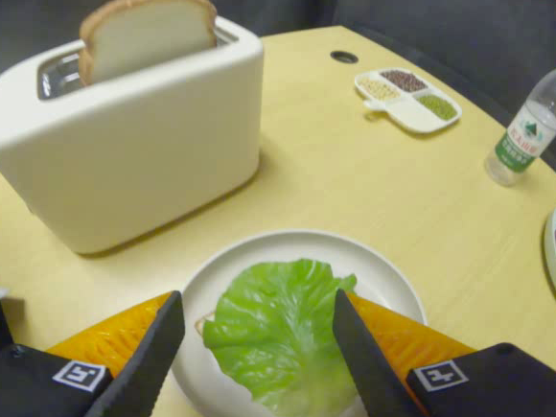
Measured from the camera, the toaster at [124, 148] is 0.179 meters away.
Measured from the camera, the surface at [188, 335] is 0.217 meters away.
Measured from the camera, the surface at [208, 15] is 0.154 meters away.
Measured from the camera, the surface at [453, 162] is 0.384 meters away.
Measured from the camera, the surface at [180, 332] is 0.136 meters away.
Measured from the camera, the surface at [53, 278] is 0.241 meters away.
